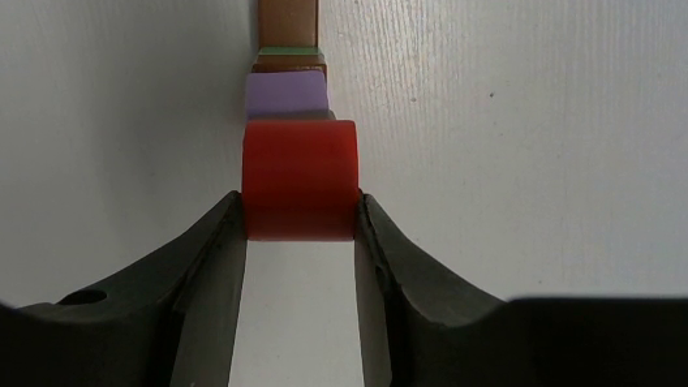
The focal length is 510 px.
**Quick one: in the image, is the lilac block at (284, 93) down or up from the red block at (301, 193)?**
up

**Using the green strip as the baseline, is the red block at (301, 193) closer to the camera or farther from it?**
closer

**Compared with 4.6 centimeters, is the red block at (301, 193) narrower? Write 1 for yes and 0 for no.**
1

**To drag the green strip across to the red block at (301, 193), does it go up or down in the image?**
down

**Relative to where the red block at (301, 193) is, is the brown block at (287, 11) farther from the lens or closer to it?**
farther

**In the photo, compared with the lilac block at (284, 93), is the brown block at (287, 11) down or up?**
up

